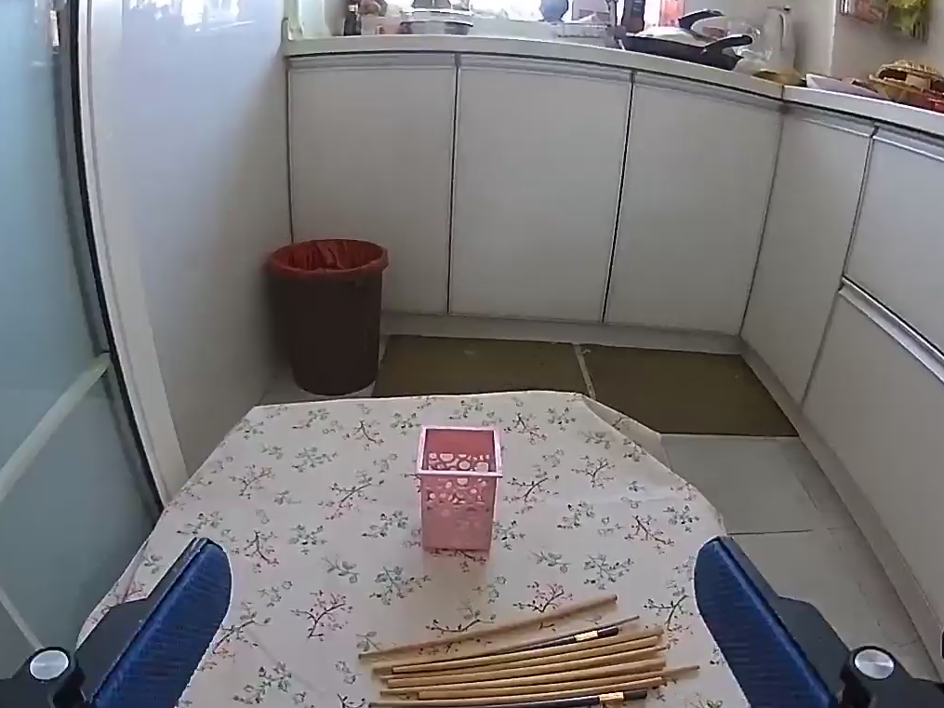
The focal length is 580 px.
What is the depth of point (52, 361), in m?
0.404
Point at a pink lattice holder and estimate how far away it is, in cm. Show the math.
Location: (453, 514)
Edges: (458, 426), (458, 549)
Span in the image = 549 − 426 = 123 px
True span ≈ 12.0 cm
Distance = focal length × true span ÷ span in the image = 580 × 12.0 ÷ 123 = 56.6 cm
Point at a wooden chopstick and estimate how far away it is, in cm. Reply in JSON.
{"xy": [597, 602], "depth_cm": 49.2}
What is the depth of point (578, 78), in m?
1.144
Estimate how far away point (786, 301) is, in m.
1.201
